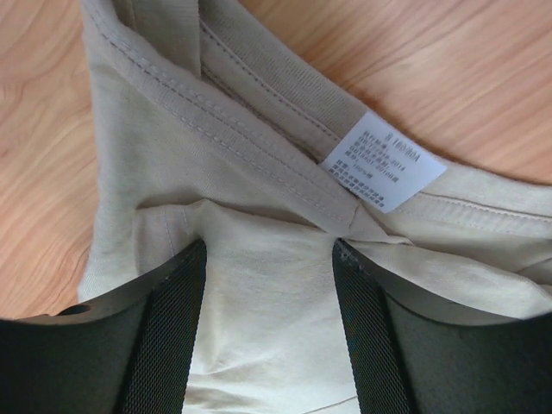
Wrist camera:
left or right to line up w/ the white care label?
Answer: Right.
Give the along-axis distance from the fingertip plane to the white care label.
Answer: 0.2 inches.
